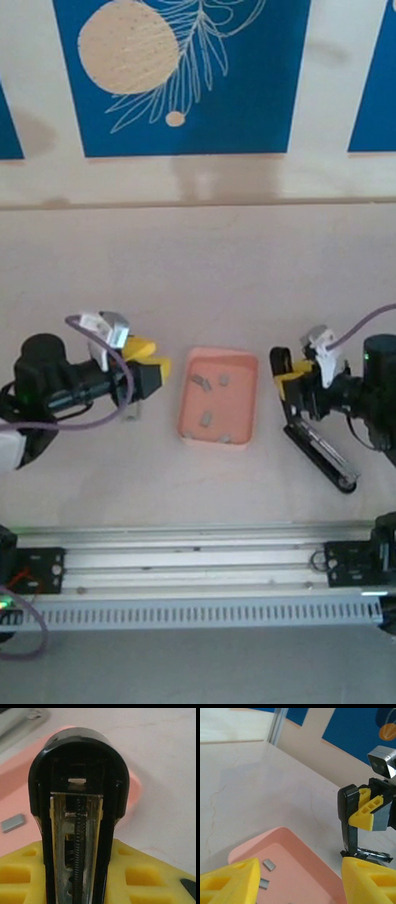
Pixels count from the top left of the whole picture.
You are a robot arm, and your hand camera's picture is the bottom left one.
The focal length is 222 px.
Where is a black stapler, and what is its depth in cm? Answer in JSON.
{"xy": [78, 764], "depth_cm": 5.8}
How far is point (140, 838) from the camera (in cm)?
21.0
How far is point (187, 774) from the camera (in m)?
0.239
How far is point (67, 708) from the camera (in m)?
0.353
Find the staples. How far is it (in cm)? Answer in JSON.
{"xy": [13, 823], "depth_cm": 24.3}
